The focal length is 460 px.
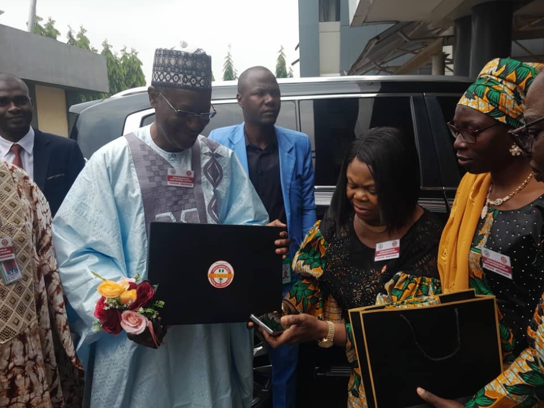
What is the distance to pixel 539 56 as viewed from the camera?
30.9 feet

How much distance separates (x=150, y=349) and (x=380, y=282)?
932 millimetres

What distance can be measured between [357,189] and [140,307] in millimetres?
899

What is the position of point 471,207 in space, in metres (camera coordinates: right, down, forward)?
(0.74, 0.01, 1.72)

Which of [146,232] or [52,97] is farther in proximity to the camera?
[52,97]

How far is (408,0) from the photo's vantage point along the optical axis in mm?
7366

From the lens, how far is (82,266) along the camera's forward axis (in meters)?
1.75

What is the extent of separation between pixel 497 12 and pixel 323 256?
231 inches

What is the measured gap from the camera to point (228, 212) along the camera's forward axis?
213cm

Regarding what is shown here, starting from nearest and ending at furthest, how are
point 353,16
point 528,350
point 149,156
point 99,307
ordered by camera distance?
point 528,350 < point 99,307 < point 149,156 < point 353,16

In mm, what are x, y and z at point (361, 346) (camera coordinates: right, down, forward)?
(264, 421, 1363)

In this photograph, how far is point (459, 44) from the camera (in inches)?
314

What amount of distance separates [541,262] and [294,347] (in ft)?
5.51

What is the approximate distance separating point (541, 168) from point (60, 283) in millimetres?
1663

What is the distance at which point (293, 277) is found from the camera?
2.79 metres

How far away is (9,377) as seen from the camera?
153 centimetres

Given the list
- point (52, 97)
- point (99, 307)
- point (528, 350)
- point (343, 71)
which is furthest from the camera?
point (52, 97)

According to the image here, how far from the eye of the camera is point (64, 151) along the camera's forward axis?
3.03 meters

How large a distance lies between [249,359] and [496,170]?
1.30 m

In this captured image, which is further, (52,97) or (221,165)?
(52,97)

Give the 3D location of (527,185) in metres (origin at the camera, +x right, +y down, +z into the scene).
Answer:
(0.84, -0.06, 1.53)

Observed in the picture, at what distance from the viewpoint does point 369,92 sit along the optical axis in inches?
138

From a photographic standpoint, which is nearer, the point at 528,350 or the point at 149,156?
the point at 528,350
